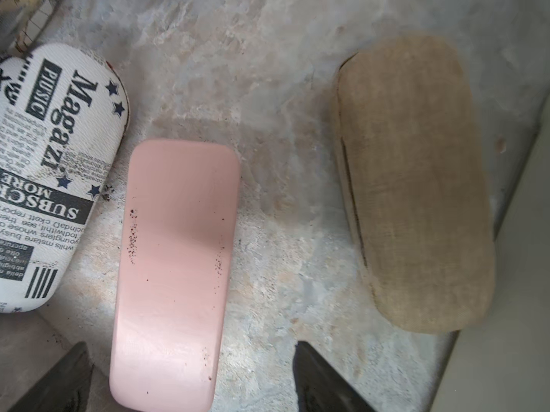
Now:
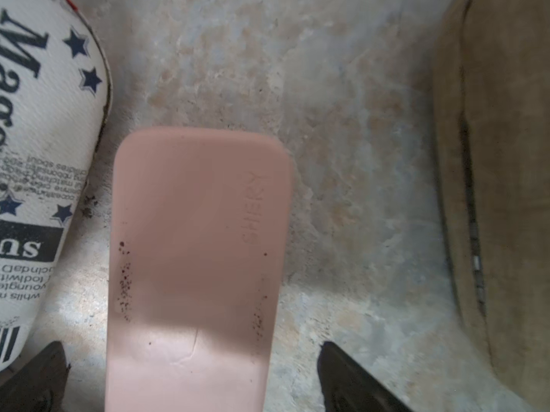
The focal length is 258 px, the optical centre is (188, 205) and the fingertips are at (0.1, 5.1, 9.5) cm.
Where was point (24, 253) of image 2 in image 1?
[68, 215]
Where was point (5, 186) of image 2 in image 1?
[64, 169]
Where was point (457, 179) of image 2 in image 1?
[345, 177]
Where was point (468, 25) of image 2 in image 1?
[339, 86]
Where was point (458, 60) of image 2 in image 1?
[337, 106]
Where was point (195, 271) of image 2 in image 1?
[178, 226]
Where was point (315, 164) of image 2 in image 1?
[261, 168]
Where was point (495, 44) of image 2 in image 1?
[349, 98]
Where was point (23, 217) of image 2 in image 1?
[70, 190]
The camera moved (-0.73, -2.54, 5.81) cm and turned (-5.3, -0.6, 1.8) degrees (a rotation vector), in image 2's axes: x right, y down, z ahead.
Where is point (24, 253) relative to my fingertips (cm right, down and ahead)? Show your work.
Same point in image 1: (68, 215)
Lens distortion: small
With the camera's turn undone = (68, 215) rotated by (5.3, 0.6, -1.8) degrees = (71, 195)
Shift in y = 195 - 253 = -58 px
Pixels from centre = 195 - 205 = -10 px
Depth = (focal length * move down - pixels from centre * move ahead) / shift = (258 * (-2.54) - (-10) * 5.81) / (-58) = (-655.32 - (-58.1)) / (-58) = -597.22 / (-58) = 10.3 cm
Right of the camera ≈ -6.5 cm
Down from the camera ≈ 1.7 cm
Offset = (right, down, depth) - fingertips = (-6.5, 1.7, 10.3) - (0.1, 5.1, 9.5) = (-6.6, -3.4, 0.8) cm
Between the fingers? no
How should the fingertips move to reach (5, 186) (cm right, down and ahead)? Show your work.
Same point in image 1: (64, 169)
Lens distortion: small
With the camera's turn undone = (64, 169) rotated by (5.3, 0.6, -1.8) degrees = (64, 148)
Shift in x = 64 - 5 = 59 px
Pixels from centre = 64 - 188 = -124 px
Depth = (focal length * move right - pixels from centre * move ahead) / shift = (258 * (-0.73) - (-124) * 5.81) / 59 = (-188.34 - (-720.44)) / 59 = 532.1 / 59 = 9.0 cm
Right of the camera = (x - centre x) * depth / focal length = (5 - 188) * 9.0 / 258 = -6.4 cm
Down from the camera = (y - centre y) * depth / focal length = (186 - 205) * 9.0 / 258 = -0.7 cm
Offset = (right, down, depth) - fingertips = (-6.4, -0.7, 9.0) - (0.1, 5.1, 9.5) = (-6.5, -5.8, -0.5) cm
Between the fingers? no
